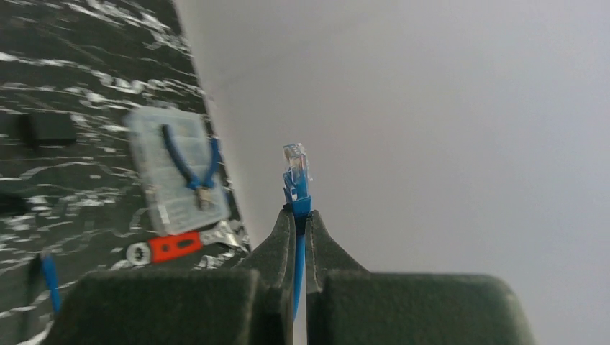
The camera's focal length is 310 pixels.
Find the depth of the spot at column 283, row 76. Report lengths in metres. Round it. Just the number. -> 0.62
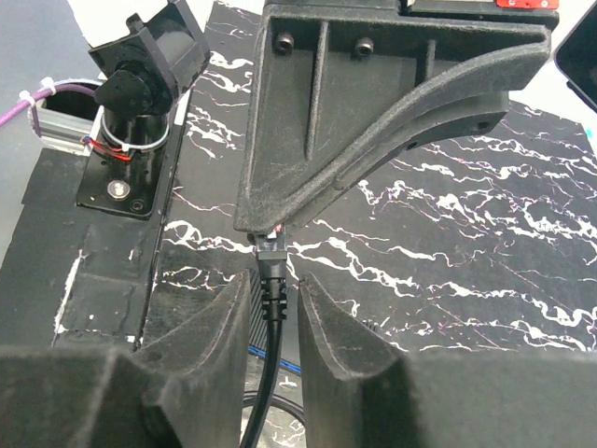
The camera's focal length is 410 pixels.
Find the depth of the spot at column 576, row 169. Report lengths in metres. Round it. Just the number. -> 0.70
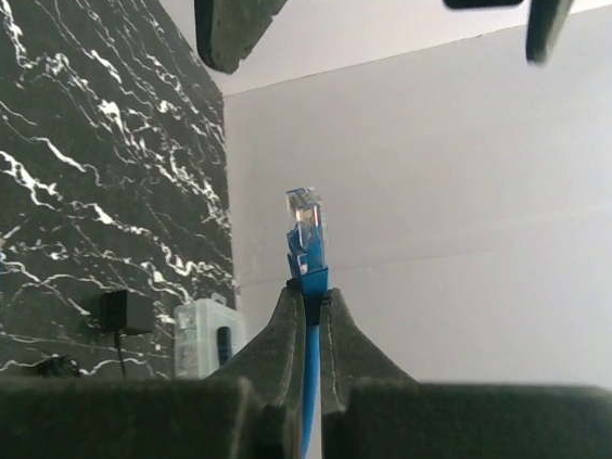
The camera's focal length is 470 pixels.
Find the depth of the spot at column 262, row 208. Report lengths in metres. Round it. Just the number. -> 0.84
